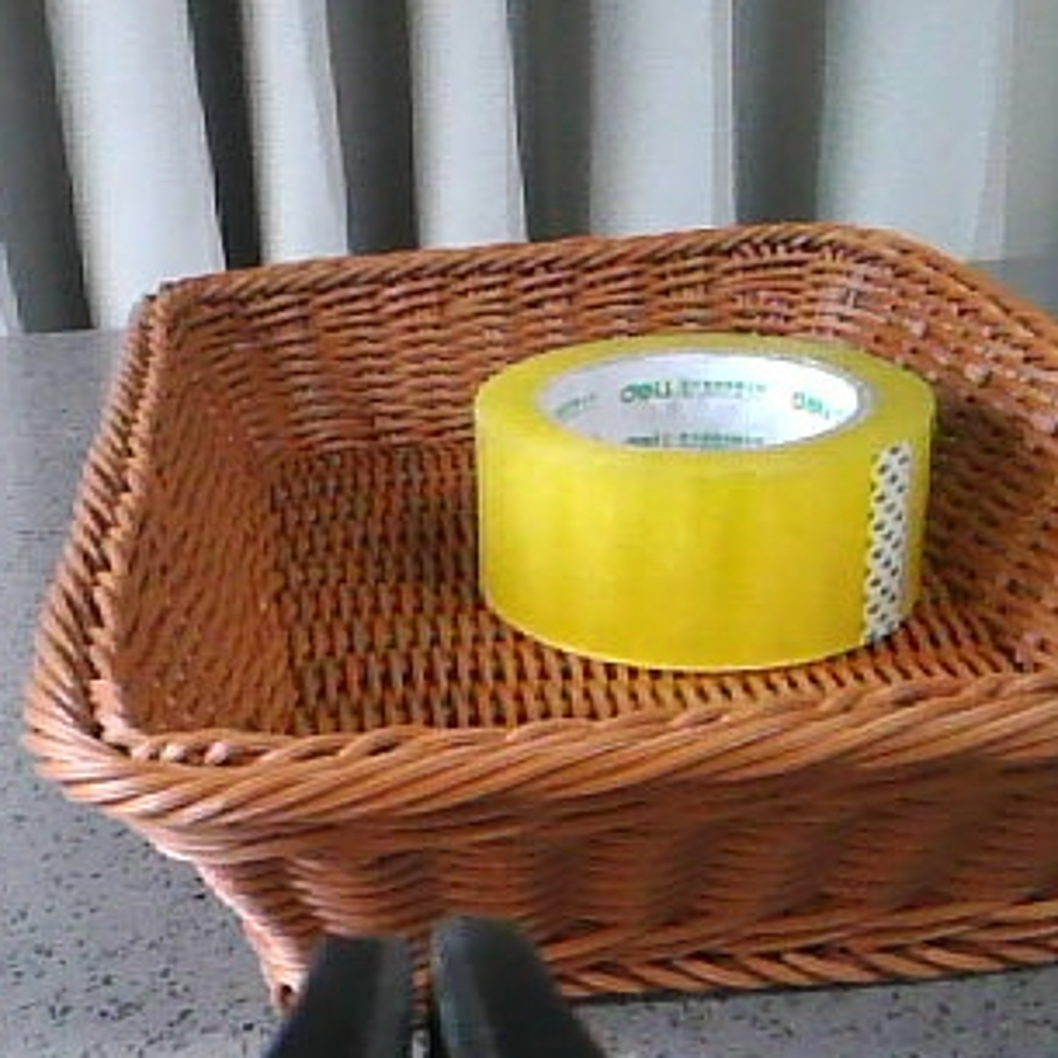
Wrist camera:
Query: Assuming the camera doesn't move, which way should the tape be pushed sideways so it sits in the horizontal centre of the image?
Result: Left
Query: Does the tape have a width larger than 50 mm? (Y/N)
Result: Y
